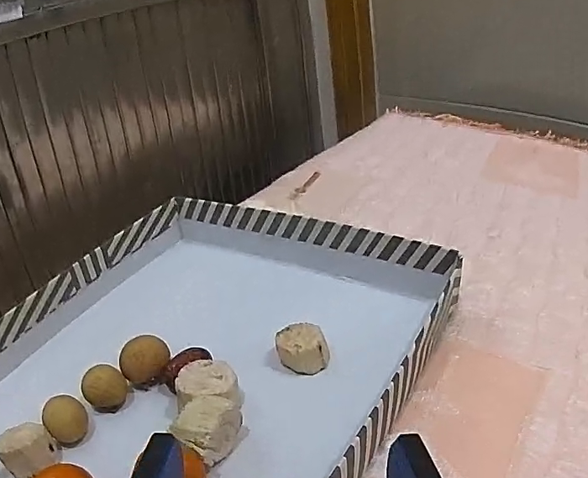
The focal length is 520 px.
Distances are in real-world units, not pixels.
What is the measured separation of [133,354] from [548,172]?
0.440 metres

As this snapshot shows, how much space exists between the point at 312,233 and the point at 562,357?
0.177 metres

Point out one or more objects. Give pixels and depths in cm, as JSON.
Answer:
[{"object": "striped-rim tray", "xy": [324, 233], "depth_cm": 33.9}]

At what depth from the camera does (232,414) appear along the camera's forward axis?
0.224 metres

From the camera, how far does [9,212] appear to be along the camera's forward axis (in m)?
0.419

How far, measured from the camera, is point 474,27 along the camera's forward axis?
0.719 metres

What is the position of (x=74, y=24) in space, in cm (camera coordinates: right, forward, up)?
(-20.4, 43.3, 21.2)

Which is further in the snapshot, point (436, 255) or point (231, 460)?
point (436, 255)

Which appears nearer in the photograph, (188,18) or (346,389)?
(346,389)

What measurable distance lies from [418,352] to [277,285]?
0.427 ft

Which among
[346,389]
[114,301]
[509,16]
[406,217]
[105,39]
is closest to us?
[346,389]

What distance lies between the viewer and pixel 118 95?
49.9cm

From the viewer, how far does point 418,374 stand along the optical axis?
0.249 meters

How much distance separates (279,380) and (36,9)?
380mm

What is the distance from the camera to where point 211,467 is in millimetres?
216

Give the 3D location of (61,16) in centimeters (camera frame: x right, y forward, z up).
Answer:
(-20.9, 41.3, 21.3)

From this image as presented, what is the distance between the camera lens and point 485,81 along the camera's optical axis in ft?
2.462

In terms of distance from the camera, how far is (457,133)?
0.609 m
